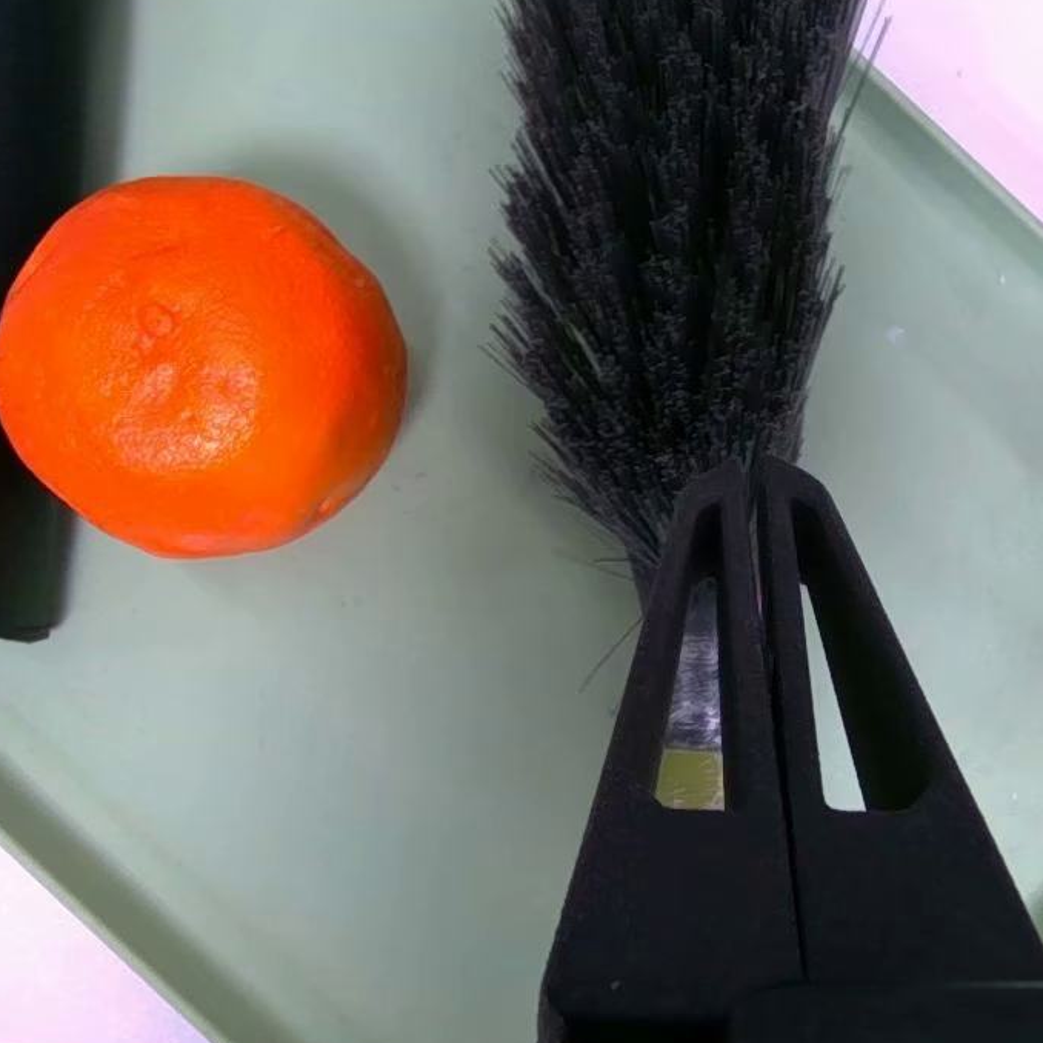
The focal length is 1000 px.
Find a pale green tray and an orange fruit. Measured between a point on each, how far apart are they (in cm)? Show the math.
Pale green tray: pixel (283, 754), depth ~ 23.4 cm
Orange fruit: pixel (200, 374), depth ~ 16.7 cm
Gap across the image ~ 7.9 cm
Depth gap = 23.4 - 16.7 = 6.7 cm
Straight-line distance = sqrt(gap across the image**2 + depth gap**2) = sqrt(7.9**2 + 6.7**2) = 10.4 cm
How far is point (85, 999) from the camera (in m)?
0.23
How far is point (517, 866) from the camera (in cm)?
23.5
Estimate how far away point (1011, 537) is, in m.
0.24
